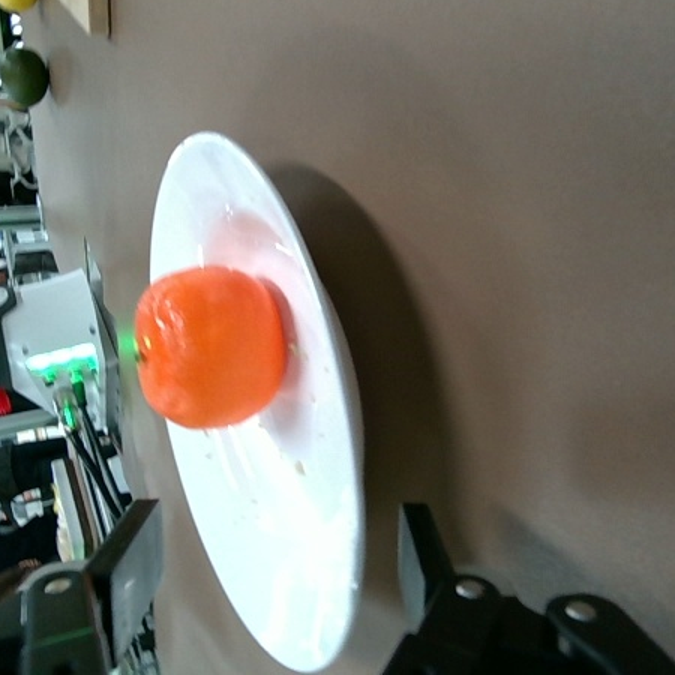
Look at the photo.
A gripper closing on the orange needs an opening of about 6.4cm.
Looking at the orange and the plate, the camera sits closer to the orange.
